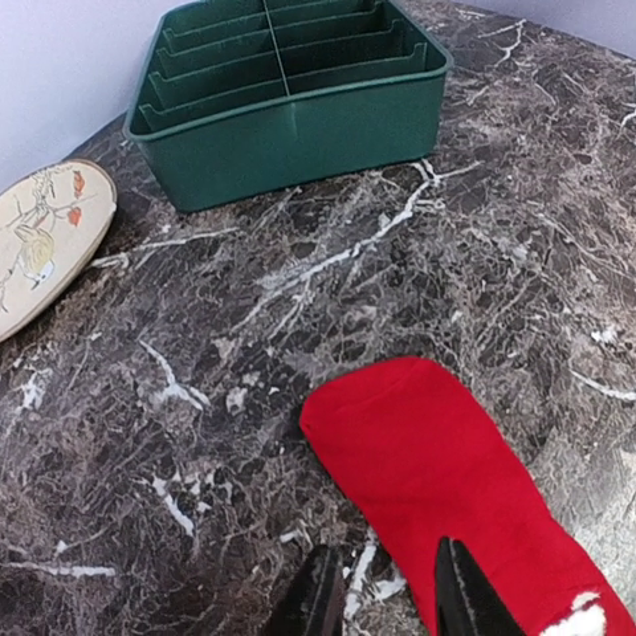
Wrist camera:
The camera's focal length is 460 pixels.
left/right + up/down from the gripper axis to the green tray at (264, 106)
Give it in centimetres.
7.4 cm to the left, 10.2 cm up
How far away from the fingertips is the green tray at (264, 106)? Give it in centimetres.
26.2 cm
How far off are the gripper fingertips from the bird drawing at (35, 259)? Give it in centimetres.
37.0 cm
